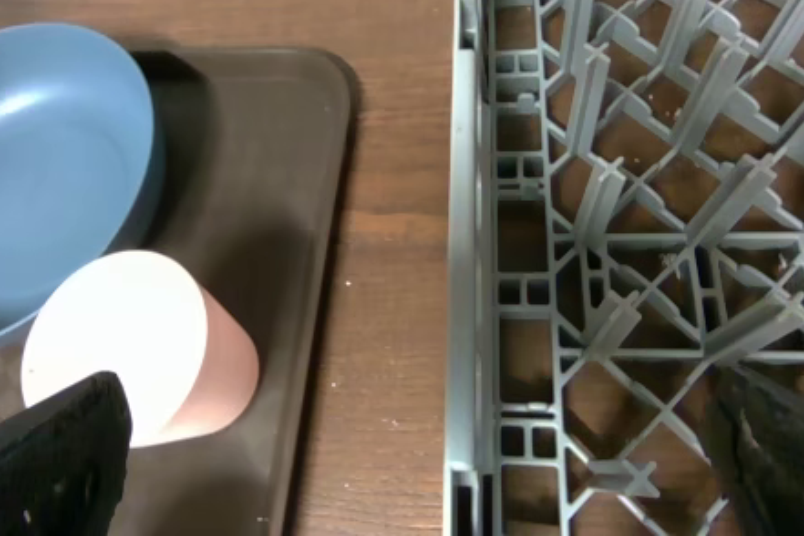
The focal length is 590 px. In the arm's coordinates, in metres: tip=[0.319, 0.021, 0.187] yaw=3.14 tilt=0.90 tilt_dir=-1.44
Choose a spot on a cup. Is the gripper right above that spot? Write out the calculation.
Cup: pixel (132, 323)
Spot straight below the gripper: (458, 457)
Error right in the picture ~ -0.126 m
Error up in the picture ~ 0.049 m
Picture right, in the arm's axes = (cos(yaw), sin(yaw)) = (cos(3.14), sin(3.14)) = (-1.000, 0.002)
Picture up, in the arm's axes = (-sin(yaw), cos(yaw)) = (-0.002, -1.000)
Move = error right * picture right + error up * picture up = -0.126 * (-1.000, 0.002) + 0.049 * (-0.002, -1.000) = (0.126, -0.049) m
Target = tip + move = (0.319, 0.021) + (0.126, -0.049) = (0.445, -0.028) m
Length of the move = sqrt(0.126**2 + (-0.049)**2) = 0.135 m
Lined up (within 0.02 m)? 0.135 >= 0.02, so no
